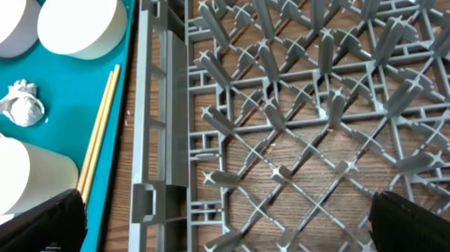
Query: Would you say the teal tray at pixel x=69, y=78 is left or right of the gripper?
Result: Left.
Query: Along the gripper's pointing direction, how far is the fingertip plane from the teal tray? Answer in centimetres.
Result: 31.5 centimeters.
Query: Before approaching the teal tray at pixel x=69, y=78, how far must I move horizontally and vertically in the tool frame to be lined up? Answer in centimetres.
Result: Left 22.0 centimeters and down 8.0 centimeters.
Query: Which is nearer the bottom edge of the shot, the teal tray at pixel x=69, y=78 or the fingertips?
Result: The fingertips.
